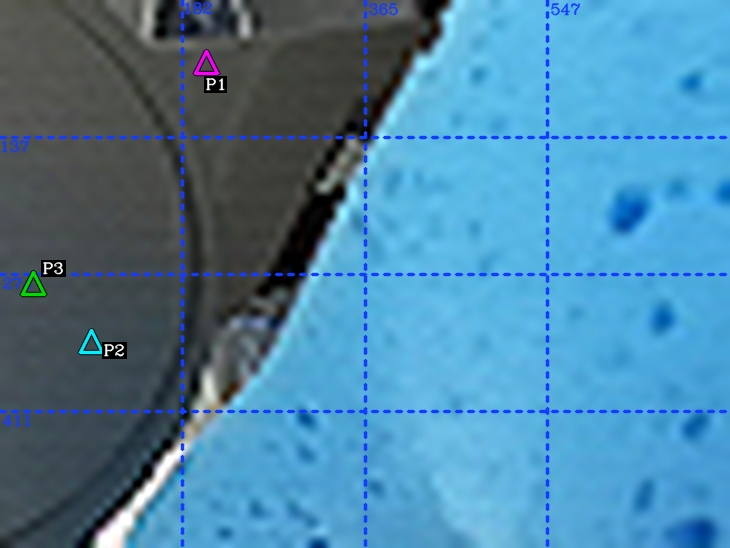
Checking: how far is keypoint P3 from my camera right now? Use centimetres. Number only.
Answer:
17.1
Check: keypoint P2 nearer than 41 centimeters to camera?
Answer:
yep
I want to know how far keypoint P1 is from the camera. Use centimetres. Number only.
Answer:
26.7
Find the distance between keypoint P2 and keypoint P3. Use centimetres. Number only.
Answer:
2.0
